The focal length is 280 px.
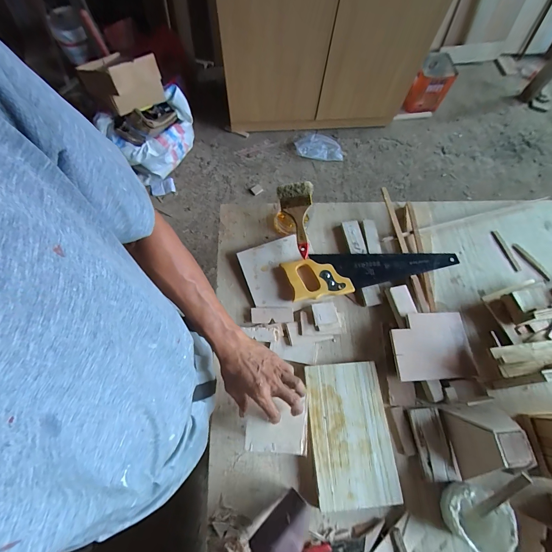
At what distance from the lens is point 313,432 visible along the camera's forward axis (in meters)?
0.515

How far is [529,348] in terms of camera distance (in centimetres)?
54.6

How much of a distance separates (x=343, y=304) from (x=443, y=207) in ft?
1.373

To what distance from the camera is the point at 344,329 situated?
0.608 metres

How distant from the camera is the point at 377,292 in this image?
2.085 feet

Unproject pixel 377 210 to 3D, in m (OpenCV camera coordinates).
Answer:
(0.260, -0.168, 0.717)

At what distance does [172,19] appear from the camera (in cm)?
198.5

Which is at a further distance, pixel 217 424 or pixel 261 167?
pixel 261 167

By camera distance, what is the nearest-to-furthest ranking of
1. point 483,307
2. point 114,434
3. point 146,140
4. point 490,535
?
point 114,434, point 490,535, point 483,307, point 146,140

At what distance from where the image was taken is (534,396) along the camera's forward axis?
0.587 m

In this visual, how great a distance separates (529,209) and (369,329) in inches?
23.00

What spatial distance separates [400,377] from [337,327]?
15.1 centimetres

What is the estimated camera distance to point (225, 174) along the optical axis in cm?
180.1

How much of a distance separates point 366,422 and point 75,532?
458mm

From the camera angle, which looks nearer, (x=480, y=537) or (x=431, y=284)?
(x=480, y=537)

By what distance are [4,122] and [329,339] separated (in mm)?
559

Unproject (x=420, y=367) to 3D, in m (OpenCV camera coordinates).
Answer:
(0.288, 0.181, 0.558)

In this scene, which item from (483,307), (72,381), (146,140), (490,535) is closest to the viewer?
(72,381)

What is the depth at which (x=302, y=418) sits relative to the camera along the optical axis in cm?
46.6

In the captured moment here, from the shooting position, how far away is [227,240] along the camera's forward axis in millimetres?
691

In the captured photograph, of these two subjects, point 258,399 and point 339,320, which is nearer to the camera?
point 258,399

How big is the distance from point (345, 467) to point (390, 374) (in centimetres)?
18.9

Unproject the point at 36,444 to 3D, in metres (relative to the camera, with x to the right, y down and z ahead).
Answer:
(-0.150, 0.105, 0.175)
